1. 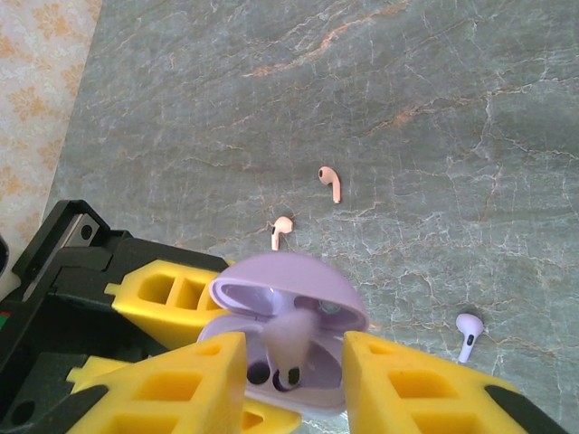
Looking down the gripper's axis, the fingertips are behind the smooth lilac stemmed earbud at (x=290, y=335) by 0.9 centimetres.
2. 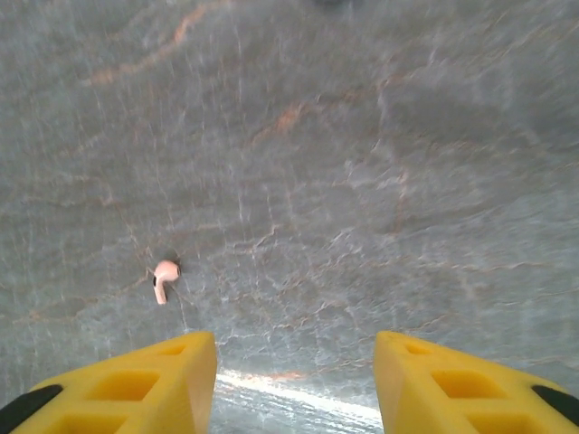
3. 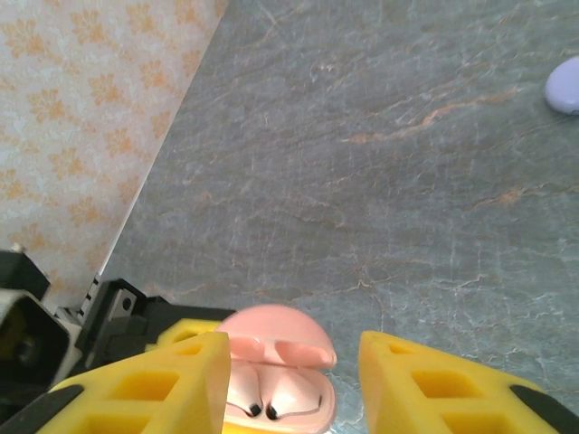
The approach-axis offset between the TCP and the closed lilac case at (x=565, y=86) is 23.4 centimetres.
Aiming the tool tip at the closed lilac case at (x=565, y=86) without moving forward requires 22.2 centimetres to the right and 4.1 centimetres up.
